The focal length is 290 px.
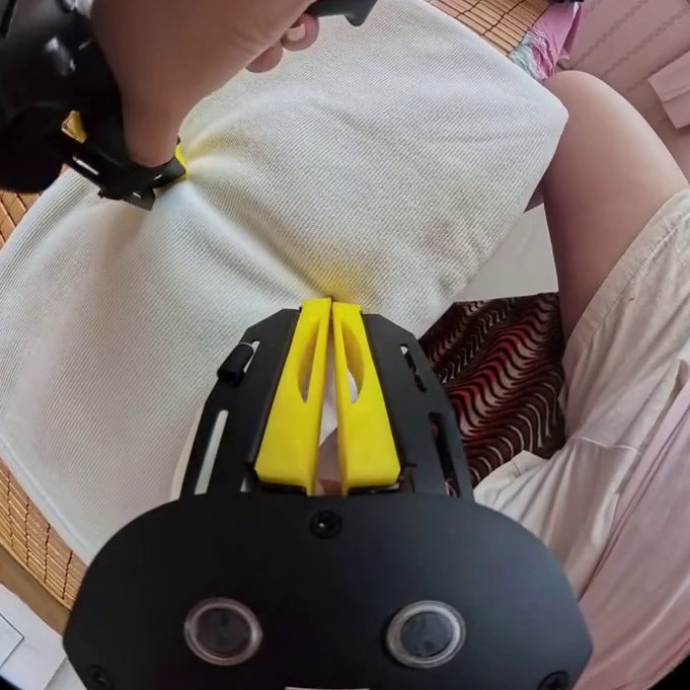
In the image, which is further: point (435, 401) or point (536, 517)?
point (536, 517)

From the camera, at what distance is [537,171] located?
0.139 metres

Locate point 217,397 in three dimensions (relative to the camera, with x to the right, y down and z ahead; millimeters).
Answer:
(-37, 16, 78)

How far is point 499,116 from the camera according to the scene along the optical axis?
0.433 feet

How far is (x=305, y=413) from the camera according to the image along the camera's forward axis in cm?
7.9

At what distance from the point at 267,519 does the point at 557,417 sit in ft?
1.019

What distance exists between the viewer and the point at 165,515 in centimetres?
4.9

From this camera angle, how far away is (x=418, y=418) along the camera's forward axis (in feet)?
0.254

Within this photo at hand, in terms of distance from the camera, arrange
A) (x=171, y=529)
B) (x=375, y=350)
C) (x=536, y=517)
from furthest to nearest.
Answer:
(x=536, y=517) > (x=375, y=350) > (x=171, y=529)

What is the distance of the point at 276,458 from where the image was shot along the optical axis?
0.068m

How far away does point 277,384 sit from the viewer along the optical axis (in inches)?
3.32

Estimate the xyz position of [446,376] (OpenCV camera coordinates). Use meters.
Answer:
(0.146, 0.048, 0.401)

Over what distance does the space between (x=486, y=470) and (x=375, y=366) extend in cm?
23.0

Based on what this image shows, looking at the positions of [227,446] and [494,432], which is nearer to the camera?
[227,446]

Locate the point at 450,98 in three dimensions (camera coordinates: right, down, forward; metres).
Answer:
(0.071, -0.155, 0.132)

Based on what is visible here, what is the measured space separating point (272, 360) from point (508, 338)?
0.340 m

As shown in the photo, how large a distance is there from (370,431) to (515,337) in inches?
12.93

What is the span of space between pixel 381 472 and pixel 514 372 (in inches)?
11.66

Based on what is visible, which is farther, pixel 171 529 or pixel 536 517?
pixel 536 517

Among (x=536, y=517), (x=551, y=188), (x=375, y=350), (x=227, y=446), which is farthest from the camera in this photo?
(x=551, y=188)

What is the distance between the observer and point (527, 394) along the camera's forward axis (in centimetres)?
26.4

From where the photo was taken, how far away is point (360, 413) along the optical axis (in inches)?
3.13

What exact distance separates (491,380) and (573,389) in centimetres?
10.7
